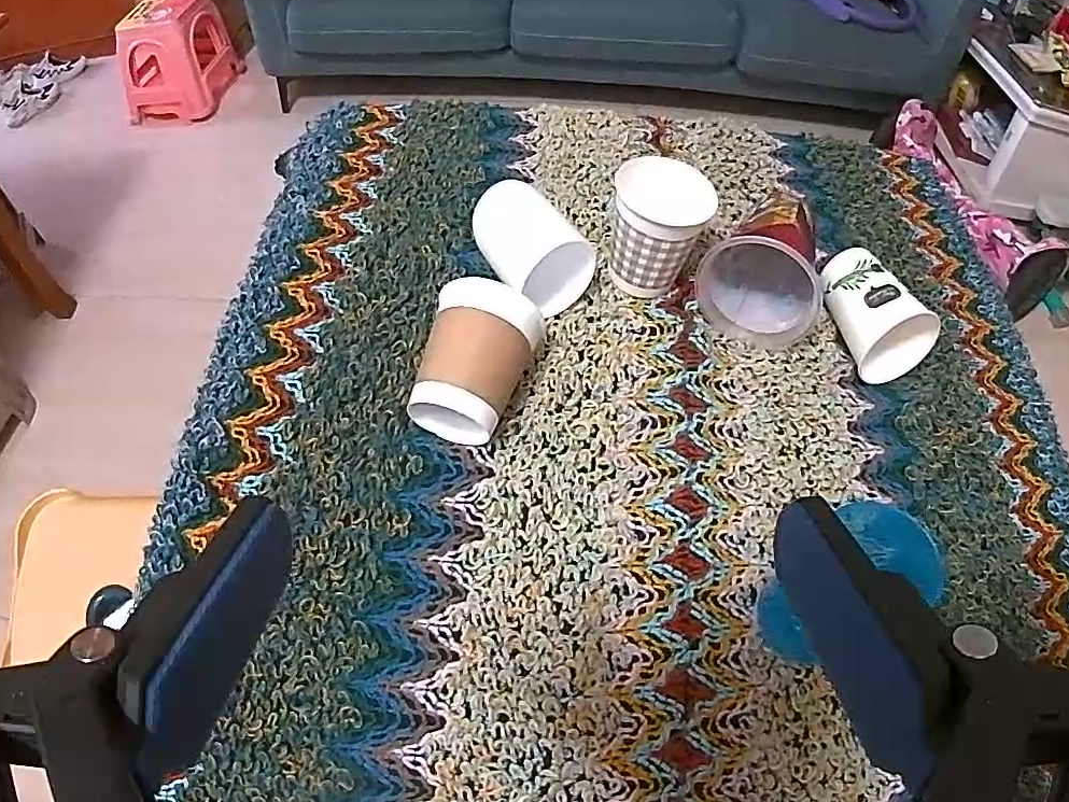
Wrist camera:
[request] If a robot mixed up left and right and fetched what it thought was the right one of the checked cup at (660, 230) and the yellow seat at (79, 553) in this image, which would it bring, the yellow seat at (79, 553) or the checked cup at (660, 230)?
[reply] the yellow seat
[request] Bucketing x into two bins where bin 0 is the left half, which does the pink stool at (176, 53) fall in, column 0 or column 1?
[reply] column 0
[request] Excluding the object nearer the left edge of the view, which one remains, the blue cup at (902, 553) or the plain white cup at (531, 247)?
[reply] the blue cup
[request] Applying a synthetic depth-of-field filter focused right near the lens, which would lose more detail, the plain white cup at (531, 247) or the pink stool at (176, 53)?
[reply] the pink stool
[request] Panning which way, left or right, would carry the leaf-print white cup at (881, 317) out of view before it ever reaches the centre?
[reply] left
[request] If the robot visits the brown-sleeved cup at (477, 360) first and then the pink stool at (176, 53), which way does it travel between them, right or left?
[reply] left
